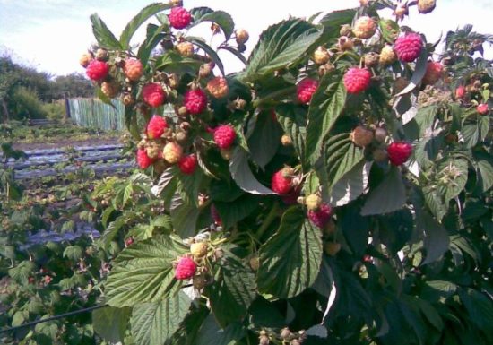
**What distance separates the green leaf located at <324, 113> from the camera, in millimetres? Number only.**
684

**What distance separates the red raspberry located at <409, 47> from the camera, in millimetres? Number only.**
669

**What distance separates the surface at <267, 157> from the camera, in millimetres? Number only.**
745

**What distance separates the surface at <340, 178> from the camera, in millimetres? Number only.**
698

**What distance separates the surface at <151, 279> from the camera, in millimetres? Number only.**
740

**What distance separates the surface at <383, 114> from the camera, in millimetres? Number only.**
703

